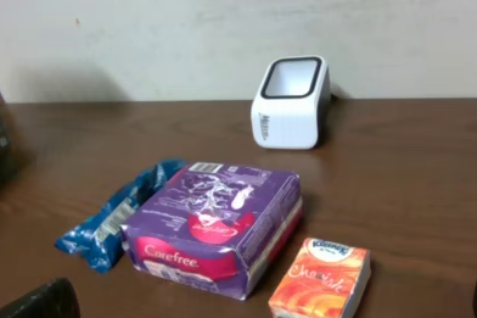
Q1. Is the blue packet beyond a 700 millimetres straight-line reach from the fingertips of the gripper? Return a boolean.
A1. false

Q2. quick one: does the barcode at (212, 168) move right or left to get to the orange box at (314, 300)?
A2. right

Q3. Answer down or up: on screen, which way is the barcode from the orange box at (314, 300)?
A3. up

